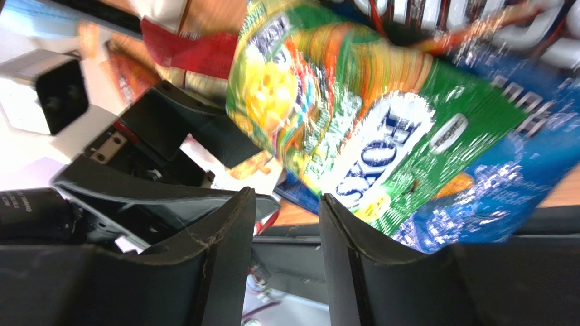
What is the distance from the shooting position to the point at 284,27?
0.475ft

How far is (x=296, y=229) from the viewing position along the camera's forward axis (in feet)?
1.32

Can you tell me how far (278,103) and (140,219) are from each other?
0.11m

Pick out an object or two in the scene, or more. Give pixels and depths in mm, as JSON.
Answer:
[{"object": "green-yellow bag", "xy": [340, 115], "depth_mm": 148}, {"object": "blue bag", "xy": [490, 183], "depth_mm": 143}]

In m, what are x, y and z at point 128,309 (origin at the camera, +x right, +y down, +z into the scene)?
(-0.022, 0.021, 0.040)

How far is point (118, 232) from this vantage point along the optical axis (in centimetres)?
19.3

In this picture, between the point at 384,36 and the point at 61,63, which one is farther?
the point at 61,63

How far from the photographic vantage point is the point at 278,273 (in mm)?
527

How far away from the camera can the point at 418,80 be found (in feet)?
0.44

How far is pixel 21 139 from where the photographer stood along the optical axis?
489 millimetres

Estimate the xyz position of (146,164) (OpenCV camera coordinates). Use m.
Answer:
(-0.111, 0.002, 0.232)

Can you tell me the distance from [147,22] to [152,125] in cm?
12.5

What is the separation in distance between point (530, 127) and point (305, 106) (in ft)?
0.33

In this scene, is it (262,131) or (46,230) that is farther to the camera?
(46,230)

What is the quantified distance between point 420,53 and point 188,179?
20.5 cm

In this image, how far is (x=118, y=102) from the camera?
1.905 feet

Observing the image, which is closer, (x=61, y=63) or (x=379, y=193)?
(x=379, y=193)

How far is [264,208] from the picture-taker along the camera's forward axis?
0.18m
